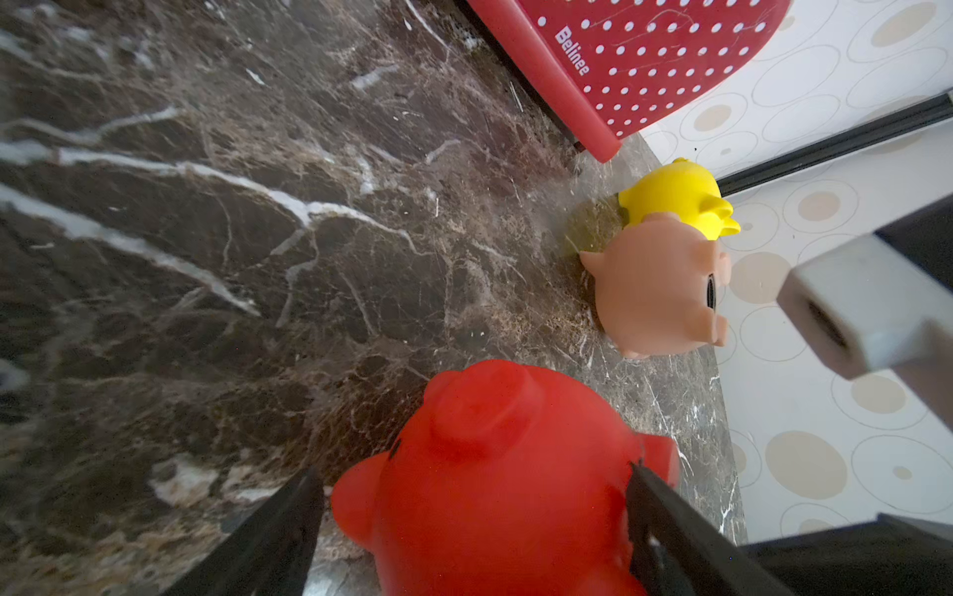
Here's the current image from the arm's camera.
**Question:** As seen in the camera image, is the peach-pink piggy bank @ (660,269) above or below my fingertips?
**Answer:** above

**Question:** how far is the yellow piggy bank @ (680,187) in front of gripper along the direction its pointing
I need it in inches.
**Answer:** 13.4 in

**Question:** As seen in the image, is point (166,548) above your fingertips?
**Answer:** no

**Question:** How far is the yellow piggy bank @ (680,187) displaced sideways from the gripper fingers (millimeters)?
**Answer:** 244 mm right

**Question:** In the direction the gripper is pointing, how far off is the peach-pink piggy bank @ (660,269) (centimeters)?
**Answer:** 18.7 cm

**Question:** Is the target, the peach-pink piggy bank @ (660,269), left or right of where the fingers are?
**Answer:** right

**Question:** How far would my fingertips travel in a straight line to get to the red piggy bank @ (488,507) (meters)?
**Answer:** 0.010 m

